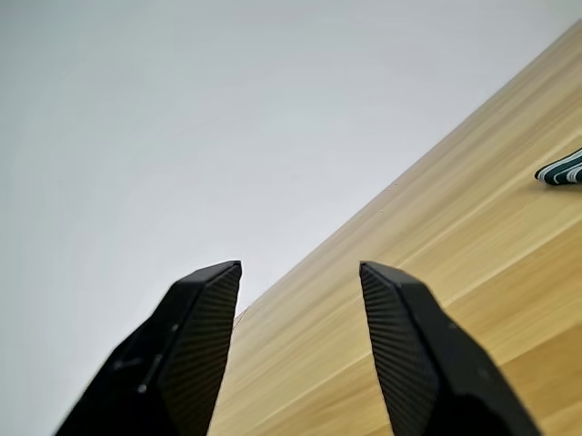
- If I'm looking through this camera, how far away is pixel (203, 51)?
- around 56.2 centimetres
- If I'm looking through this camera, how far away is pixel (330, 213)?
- around 63.8 centimetres
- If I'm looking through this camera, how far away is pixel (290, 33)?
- around 53.7 centimetres
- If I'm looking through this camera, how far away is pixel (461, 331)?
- around 6.1 centimetres
